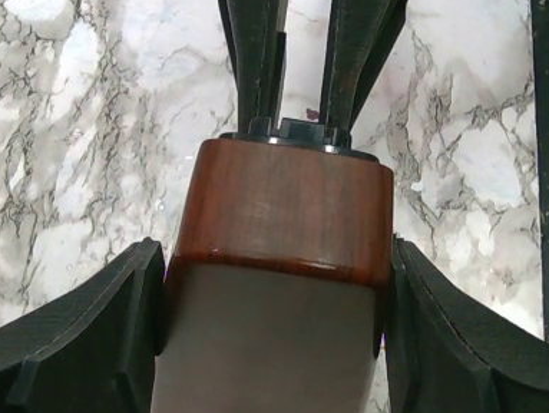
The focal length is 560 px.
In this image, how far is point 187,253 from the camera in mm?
100

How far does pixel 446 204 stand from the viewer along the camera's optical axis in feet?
1.05

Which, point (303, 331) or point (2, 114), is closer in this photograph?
point (303, 331)

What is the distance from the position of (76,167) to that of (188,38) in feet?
0.36

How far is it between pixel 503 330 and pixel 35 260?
26.9 centimetres

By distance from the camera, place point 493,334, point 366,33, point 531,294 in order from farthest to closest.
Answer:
point 531,294
point 366,33
point 493,334

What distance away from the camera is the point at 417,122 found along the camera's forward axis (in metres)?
0.34

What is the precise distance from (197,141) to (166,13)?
3.97 inches

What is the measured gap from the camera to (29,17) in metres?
0.37

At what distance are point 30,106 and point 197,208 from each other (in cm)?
27.9

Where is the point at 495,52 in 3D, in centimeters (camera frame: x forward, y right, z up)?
(36.6, 14.8, 10.3)

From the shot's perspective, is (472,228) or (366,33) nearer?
(366,33)

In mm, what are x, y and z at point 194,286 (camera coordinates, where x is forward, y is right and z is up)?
(103, -14, -14)

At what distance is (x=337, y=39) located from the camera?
13.7 centimetres

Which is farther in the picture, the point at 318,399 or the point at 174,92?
the point at 174,92

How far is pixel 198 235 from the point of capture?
99 mm

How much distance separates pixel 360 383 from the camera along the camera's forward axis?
0.12 meters

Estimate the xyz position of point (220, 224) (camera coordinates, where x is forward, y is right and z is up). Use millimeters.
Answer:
(99, -9, -3)

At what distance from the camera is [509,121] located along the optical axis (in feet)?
1.13

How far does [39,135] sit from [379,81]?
8.22 inches

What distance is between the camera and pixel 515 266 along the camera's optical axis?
0.31 metres

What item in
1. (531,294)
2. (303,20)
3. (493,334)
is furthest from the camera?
(303,20)

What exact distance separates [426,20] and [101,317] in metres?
0.34
